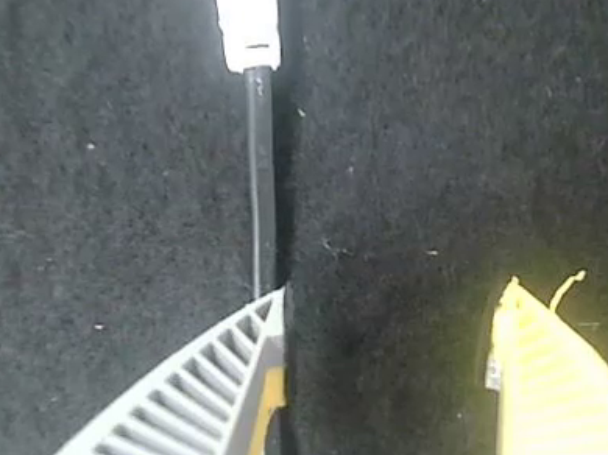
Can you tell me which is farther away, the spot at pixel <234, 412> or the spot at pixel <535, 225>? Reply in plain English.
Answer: The spot at pixel <535, 225>, it's more distant.
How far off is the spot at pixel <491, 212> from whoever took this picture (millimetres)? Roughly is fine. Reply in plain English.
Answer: Looks like 132 millimetres.
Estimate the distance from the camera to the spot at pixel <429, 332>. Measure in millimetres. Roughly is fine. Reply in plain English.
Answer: 133 millimetres.
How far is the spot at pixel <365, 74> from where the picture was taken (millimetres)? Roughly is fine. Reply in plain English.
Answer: I'd estimate 136 millimetres.
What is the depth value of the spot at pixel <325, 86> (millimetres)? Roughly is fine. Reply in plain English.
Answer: The depth is 137 millimetres.
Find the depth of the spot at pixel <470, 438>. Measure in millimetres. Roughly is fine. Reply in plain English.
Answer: Roughly 131 millimetres.
